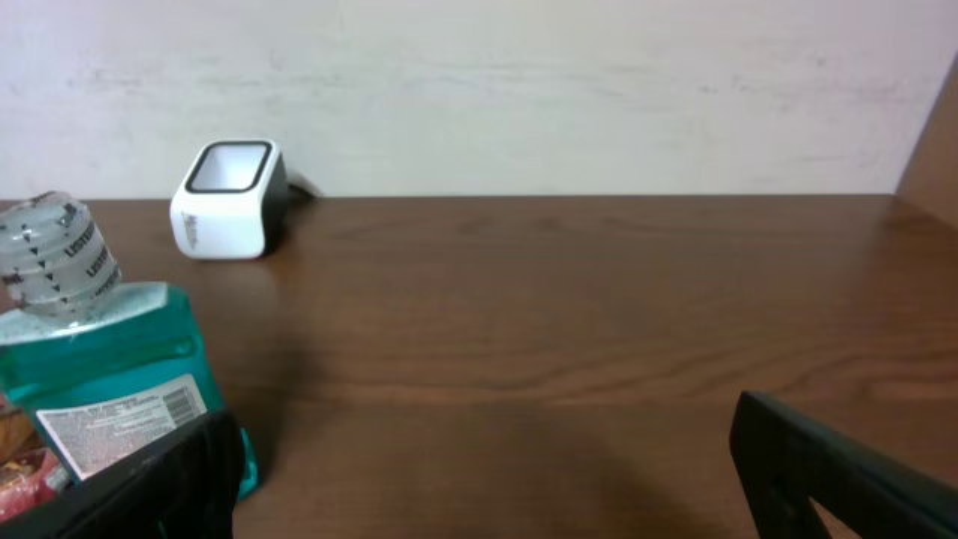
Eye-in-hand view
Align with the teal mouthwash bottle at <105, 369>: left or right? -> left
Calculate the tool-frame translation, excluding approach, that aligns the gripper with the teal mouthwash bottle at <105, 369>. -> left by 14.3 centimeters; down by 4.2 centimeters
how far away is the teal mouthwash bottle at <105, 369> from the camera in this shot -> 18.6 centimeters
